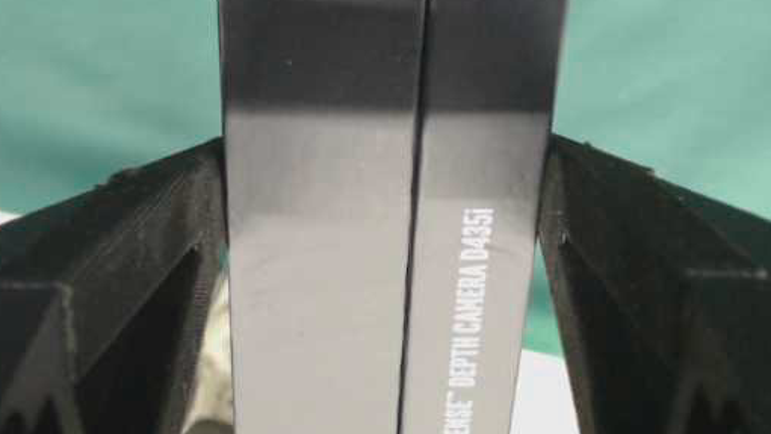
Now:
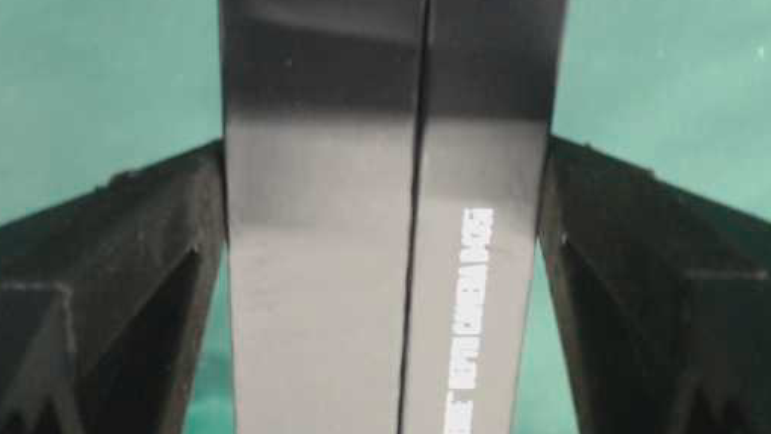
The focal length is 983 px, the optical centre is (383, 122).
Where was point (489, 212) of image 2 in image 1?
moved
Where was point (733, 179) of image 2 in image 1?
[640, 75]
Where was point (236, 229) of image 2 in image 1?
moved
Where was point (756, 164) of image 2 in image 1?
[655, 63]
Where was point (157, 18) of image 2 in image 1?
out of view
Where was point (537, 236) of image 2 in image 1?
on the gripper
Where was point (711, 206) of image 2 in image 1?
on the gripper
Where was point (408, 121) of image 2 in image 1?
moved
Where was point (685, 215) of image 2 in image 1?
on the gripper
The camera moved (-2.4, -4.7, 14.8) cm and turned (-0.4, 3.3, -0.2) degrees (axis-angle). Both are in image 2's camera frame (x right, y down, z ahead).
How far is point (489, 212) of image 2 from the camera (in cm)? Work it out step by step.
Same point in image 1: it moved, so can't triangulate
Estimated depth ≈ 14.3 cm
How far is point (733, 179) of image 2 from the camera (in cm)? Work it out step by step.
Same point in image 1: (640, 75)
Lens distortion: small
Corrected for the turn = (640, 75) rotated by (0.4, -3.3, 0.2) degrees = (581, 70)
Shift in x = 581 − 733 = -152 px
Pixels from centre = 581 − 383 = 198 px
Depth = (focal length × move right − pixels from centre × move ahead) / shift = (983 × (-2.4) − 198 × 14.8) / (-152) = (-2359.2 − 2930.4) / (-152) = -5289.6 / (-152) = 34.8 cm
